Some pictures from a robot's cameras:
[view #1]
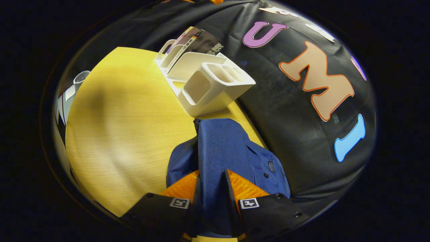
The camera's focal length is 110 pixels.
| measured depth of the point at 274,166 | 342 millimetres |
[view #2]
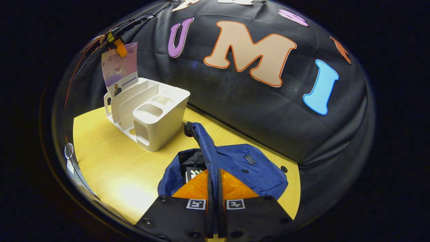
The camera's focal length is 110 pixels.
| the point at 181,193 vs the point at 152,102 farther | the point at 152,102 |
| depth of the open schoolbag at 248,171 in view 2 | 330 millimetres |
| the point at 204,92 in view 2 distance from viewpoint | 550 millimetres |
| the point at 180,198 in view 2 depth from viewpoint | 63 millimetres |
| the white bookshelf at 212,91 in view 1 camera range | 246 millimetres |
